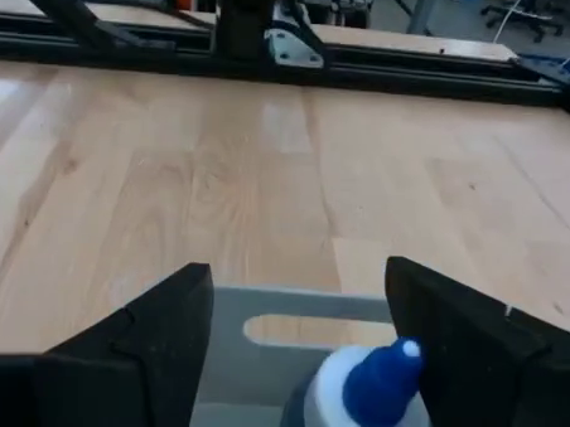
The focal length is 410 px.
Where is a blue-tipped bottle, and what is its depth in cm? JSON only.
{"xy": [365, 384], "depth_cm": 8.6}
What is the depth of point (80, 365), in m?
0.04
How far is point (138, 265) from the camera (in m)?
0.23
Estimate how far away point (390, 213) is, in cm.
29.0
